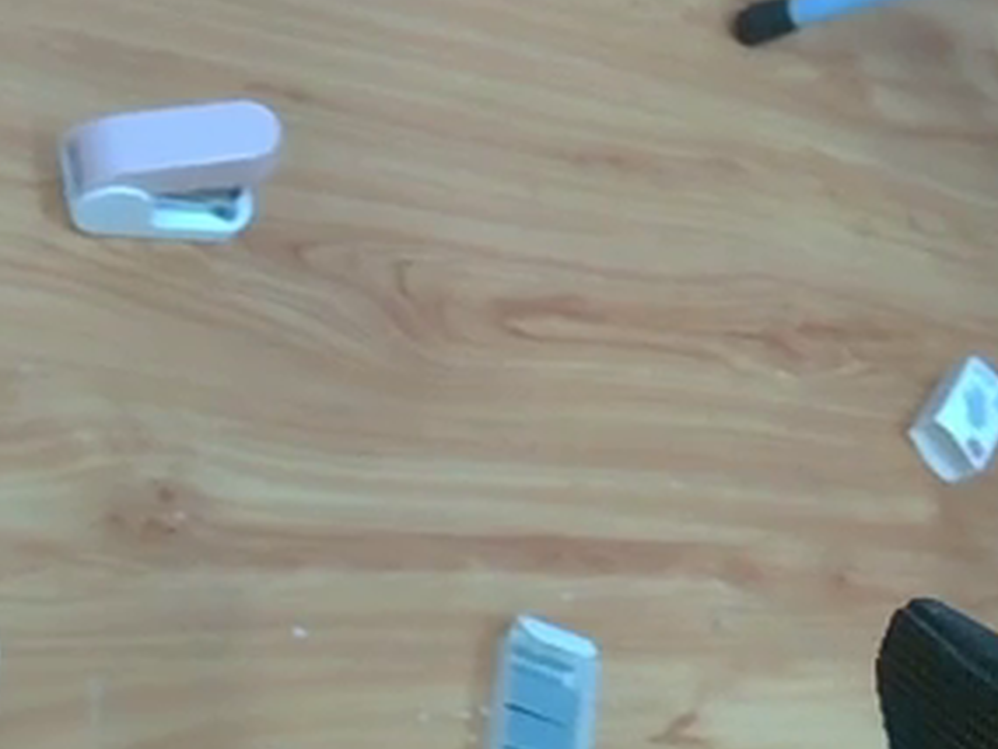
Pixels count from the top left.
Camera distance of the small pink stapler?
467 mm
Quick check: how far is the small pink stapler at 162,166 from the small white box at 968,414?
369 mm
